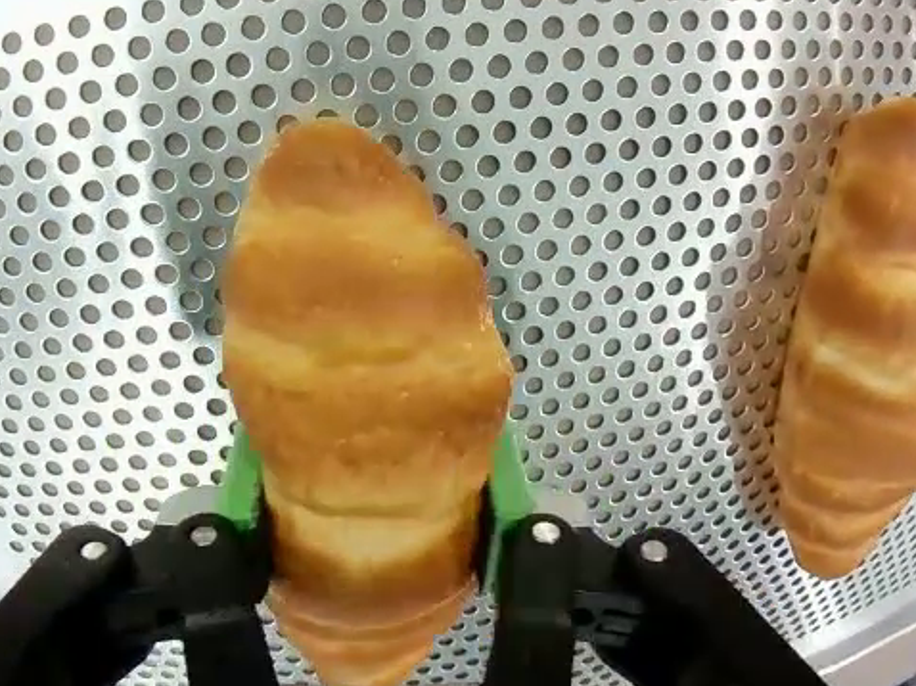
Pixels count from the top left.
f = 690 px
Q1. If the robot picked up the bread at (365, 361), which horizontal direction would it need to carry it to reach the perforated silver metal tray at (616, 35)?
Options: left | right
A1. right

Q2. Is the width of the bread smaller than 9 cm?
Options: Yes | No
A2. Yes

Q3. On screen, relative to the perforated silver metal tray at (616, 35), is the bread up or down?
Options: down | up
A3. down

